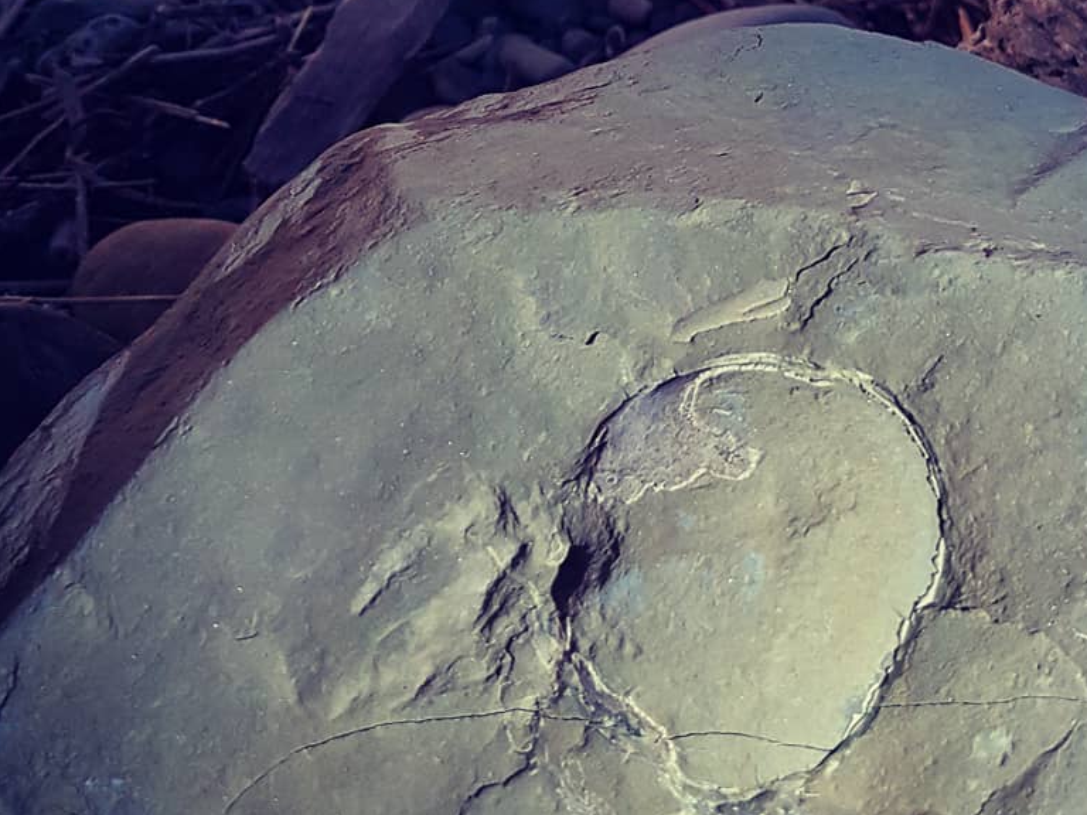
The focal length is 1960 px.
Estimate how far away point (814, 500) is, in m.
1.039
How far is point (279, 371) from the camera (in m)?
1.068
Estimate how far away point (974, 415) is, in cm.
105.8
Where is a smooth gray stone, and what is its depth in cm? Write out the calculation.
Position in the image: (740, 21)
Edges: (631, 50), (855, 23)
Apparent span = sqrt((855 - 631)^2 + (50 - 23)^2) = 226 px
Physical span ≈ 18.4 cm
Depth = focal length * physical span / apparent span = 1960 * 18.4 / 226 = 159.6 cm
